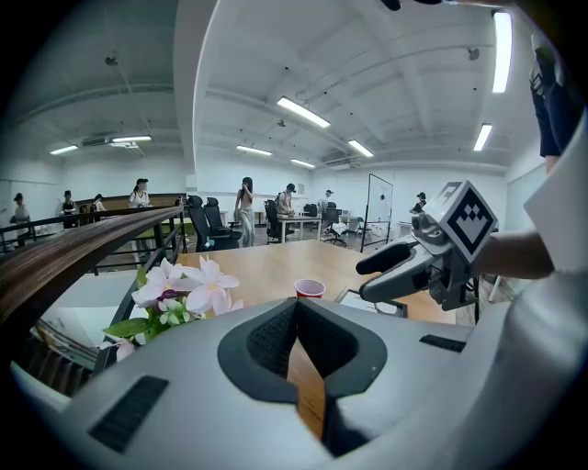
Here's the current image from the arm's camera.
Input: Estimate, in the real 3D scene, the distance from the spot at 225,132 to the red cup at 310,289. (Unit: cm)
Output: 524cm or so.
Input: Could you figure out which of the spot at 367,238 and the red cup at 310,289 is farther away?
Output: The spot at 367,238, it's more distant.
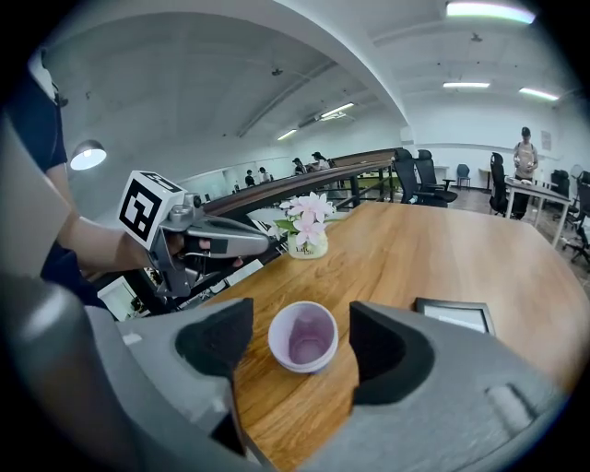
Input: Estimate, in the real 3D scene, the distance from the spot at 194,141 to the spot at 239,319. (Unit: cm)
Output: 631cm or so.
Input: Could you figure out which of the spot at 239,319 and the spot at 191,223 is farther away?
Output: The spot at 191,223, it's more distant.
